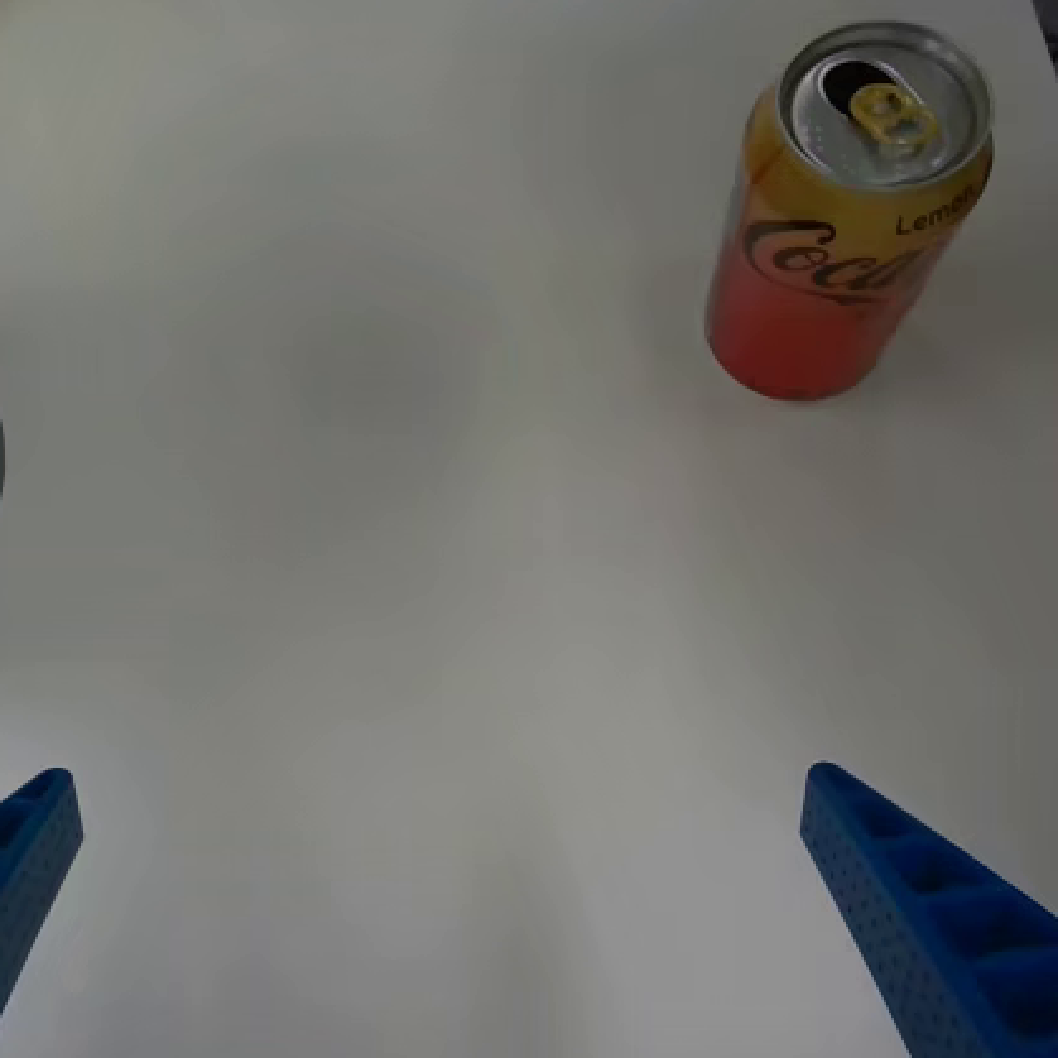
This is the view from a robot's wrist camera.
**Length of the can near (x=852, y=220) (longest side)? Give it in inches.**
Roughly 5.0 inches

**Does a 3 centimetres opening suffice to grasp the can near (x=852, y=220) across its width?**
No

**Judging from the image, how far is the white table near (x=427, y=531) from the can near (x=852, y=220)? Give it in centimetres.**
Roughly 17.7 centimetres

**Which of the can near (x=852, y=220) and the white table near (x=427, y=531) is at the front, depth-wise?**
The can

